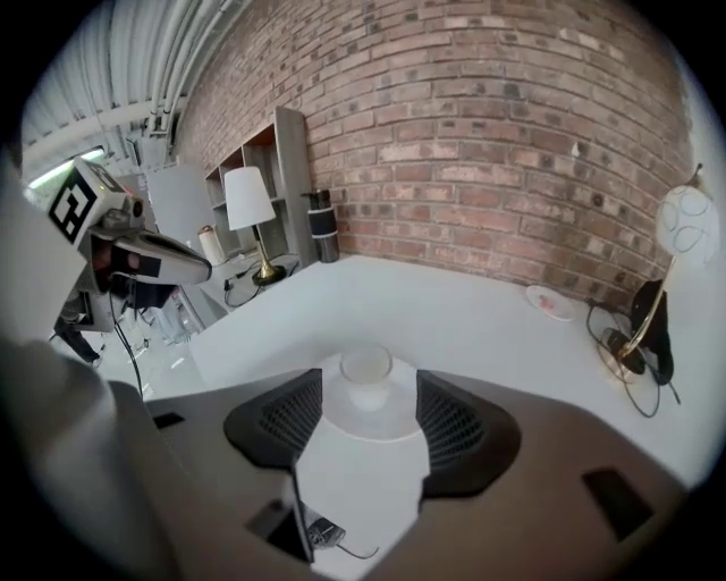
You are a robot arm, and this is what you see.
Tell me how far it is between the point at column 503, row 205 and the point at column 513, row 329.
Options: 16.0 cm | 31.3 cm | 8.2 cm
31.3 cm
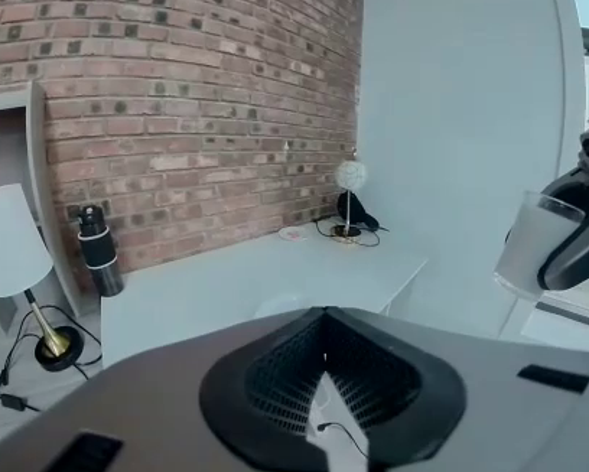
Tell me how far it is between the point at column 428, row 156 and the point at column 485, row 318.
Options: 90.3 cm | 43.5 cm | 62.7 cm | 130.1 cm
90.3 cm
